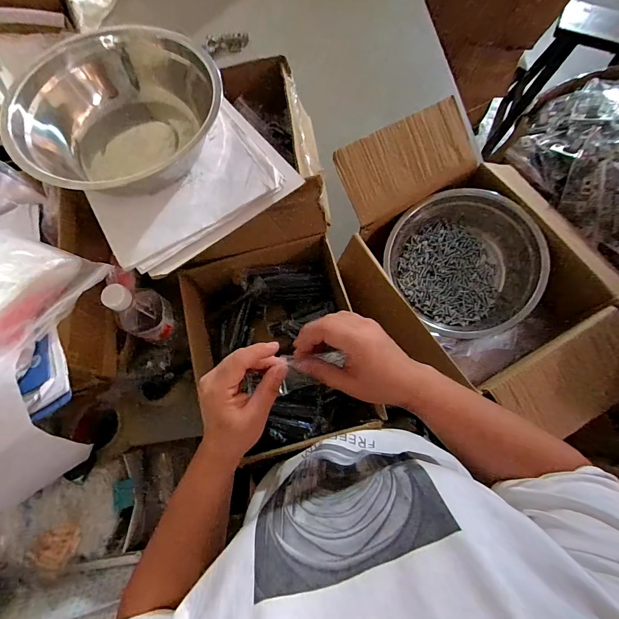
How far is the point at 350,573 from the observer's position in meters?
0.25

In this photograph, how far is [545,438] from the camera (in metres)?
0.35

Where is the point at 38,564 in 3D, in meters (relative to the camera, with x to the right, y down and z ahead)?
(-0.395, 0.371, 0.502)

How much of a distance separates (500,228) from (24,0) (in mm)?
941

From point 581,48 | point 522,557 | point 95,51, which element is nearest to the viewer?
point 522,557

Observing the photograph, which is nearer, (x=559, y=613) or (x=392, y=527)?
(x=559, y=613)

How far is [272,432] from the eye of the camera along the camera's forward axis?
0.49 meters

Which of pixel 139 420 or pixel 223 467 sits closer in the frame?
pixel 223 467

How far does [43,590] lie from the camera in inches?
19.51

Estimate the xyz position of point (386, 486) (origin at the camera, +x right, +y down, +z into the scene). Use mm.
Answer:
(68, 156, 304)

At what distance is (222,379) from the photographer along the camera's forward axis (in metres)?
0.32

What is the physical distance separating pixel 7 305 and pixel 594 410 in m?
0.77

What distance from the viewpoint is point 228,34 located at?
0.86 m

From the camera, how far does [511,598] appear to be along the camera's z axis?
0.667 feet

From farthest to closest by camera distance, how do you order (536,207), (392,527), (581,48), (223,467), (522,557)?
(581,48)
(536,207)
(223,467)
(392,527)
(522,557)

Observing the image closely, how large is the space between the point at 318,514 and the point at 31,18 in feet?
3.06

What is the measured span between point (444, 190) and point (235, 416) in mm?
508

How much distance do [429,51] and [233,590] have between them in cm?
106.6

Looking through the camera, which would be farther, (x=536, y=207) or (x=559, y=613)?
(x=536, y=207)

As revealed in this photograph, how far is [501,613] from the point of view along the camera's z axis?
0.20 metres

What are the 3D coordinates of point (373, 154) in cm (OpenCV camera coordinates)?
(10.3, -25.0, 55.3)

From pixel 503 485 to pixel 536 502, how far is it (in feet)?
0.11

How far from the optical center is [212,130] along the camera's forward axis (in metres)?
0.47
